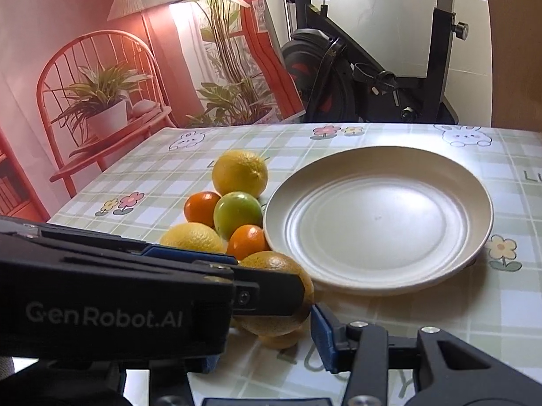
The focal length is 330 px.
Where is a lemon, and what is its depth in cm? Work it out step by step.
Location: (238, 170)
Opposite edges: (212, 171), (267, 175)
Size in pixels = sqrt((267 - 212)^2 + (175 - 171)^2) = 55 px
Physical size: about 5.7 cm
Depth = focal length * physical size / size in pixels = 330 * 5.7 / 55 = 34.2 cm
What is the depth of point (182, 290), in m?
0.068
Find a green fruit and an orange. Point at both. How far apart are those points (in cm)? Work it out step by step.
Green fruit: at (236, 210), depth: about 27.7 cm
Orange: at (248, 239), depth: about 25.3 cm
Difference in the image plane: about 2.7 cm
Depth difference = 27.7 - 25.3 = 2.4 cm
Total distance = sqrt(difference in the image plane^2 + depth difference^2) = sqrt(2.7^2 + 2.4^2) = 3.6 cm
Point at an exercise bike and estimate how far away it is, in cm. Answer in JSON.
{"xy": [341, 85], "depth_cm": 112.8}
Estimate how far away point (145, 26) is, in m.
0.833
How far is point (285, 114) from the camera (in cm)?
125.0
